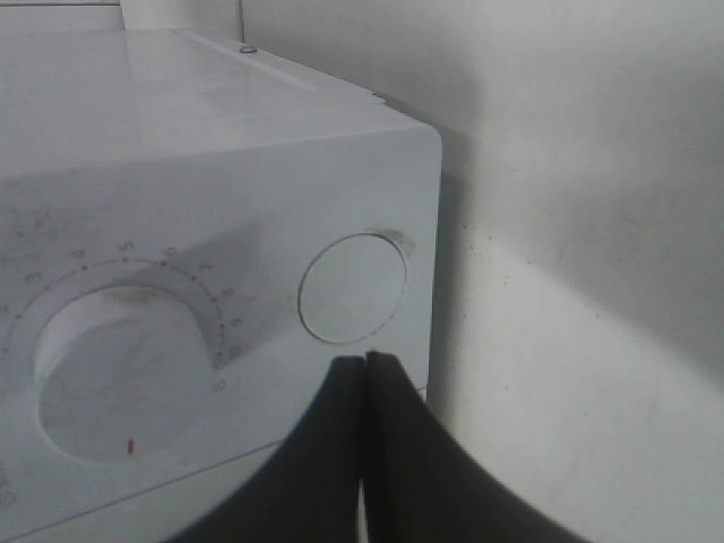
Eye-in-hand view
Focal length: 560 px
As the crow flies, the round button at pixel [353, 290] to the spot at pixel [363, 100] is 6.6cm.
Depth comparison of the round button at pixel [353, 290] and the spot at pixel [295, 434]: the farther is the round button at pixel [353, 290].
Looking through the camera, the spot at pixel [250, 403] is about 16.1cm away.
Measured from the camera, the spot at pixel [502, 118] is 16.3cm away.
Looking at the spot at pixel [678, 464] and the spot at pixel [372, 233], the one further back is the spot at pixel [372, 233].
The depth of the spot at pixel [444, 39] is 18.2cm.
